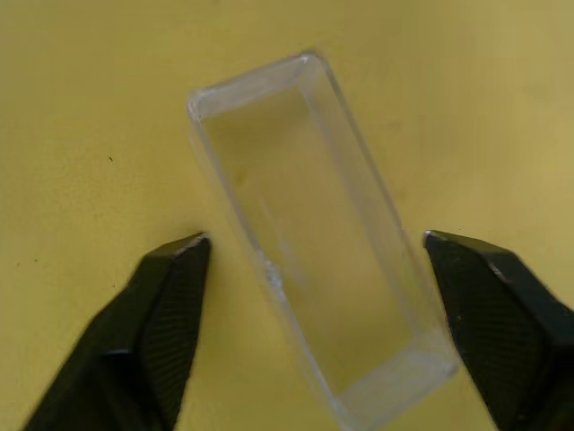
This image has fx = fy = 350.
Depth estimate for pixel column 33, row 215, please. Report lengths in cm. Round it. About 9 cm.
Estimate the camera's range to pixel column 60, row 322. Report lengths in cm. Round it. About 9 cm.
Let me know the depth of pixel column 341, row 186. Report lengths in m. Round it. About 0.12 m.
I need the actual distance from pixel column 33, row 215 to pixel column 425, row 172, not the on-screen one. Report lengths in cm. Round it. About 12 cm.
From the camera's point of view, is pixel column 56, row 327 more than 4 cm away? Yes.
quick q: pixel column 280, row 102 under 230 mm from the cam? Yes.
